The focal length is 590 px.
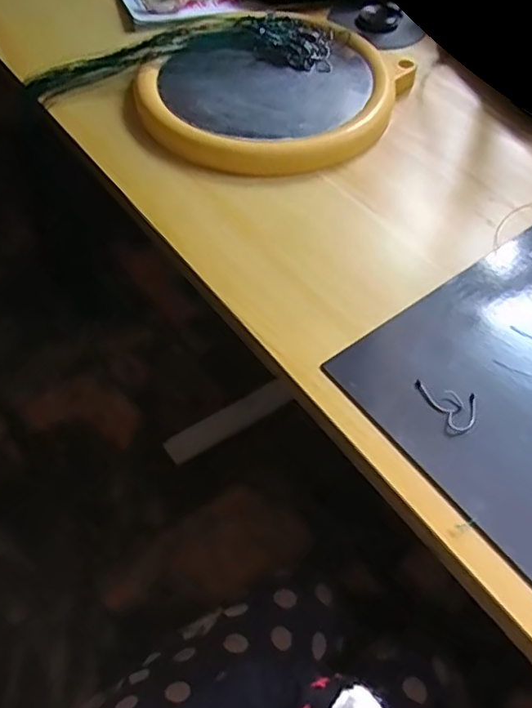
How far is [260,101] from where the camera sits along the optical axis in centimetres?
42.4

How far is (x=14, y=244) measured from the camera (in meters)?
1.370

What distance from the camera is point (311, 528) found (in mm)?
1076

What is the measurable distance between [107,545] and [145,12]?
0.855m

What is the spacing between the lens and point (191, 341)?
4.262ft

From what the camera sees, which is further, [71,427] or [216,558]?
[71,427]

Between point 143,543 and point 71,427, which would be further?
point 71,427

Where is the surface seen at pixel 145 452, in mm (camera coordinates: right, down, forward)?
(-228, 188, 1129)

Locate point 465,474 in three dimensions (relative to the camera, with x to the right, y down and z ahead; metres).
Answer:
(0.091, 0.055, 0.269)

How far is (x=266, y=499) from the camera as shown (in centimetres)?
109.4

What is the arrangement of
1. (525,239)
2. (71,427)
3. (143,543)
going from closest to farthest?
(525,239), (143,543), (71,427)

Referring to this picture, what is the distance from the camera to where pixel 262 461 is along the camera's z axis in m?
1.108

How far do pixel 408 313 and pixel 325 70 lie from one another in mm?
223

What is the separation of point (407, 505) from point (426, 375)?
69 mm

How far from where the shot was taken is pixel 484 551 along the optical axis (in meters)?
0.251

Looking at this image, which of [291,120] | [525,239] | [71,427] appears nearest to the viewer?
[525,239]

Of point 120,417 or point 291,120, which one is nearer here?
point 291,120

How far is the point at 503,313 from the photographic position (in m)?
0.322

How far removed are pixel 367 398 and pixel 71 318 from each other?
3.775 feet

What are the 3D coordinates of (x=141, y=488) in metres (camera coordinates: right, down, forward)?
(-0.229, 0.249, 1.094)

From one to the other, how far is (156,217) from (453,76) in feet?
0.889

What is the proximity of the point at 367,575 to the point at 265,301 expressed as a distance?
0.836 m

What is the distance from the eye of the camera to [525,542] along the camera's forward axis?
25.2 cm
